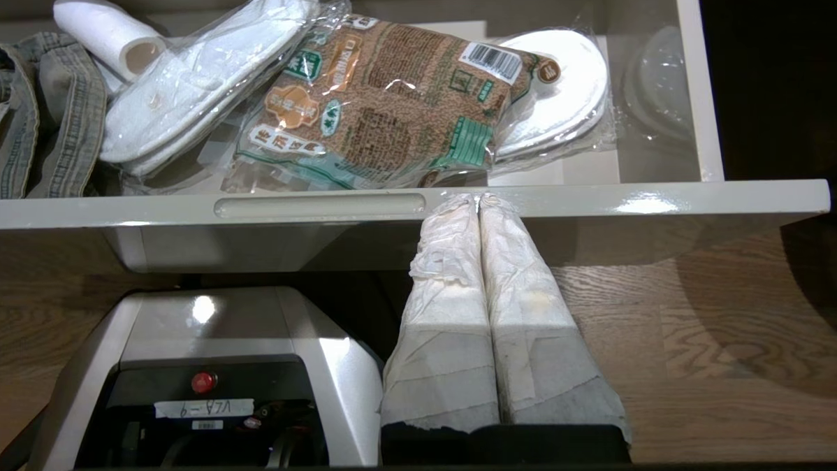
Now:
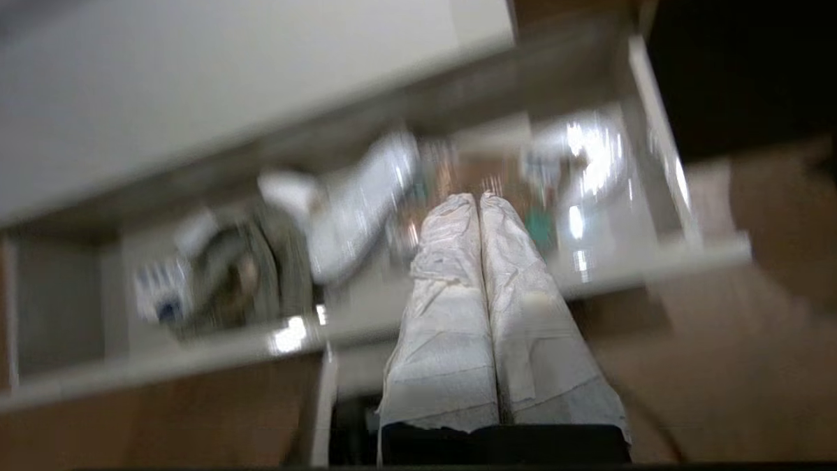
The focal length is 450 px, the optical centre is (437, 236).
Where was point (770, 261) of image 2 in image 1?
[702, 300]
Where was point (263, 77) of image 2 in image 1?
out of view
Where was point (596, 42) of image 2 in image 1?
out of view
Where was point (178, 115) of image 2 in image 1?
out of view
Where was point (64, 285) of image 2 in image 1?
out of view
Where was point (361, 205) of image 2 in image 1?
[211, 64]
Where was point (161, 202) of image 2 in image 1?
out of view
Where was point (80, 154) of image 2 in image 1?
out of view
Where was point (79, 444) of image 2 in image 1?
out of view
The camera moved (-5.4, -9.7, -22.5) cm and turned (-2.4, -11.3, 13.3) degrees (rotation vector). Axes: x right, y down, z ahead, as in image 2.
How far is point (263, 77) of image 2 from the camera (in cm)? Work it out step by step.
In image 1: out of view, so can't triangulate
Depth ~ 59.0 cm
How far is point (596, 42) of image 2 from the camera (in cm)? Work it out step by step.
In image 1: out of view, so can't triangulate
Depth ~ 52.3 cm
